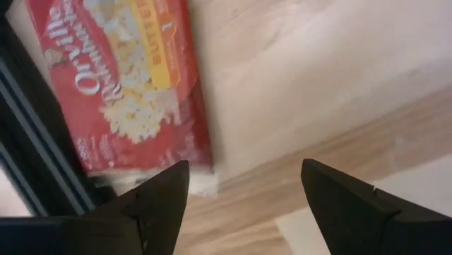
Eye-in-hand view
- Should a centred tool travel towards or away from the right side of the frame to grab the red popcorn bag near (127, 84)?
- away from
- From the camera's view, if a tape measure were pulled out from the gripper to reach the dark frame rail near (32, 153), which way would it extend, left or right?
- left
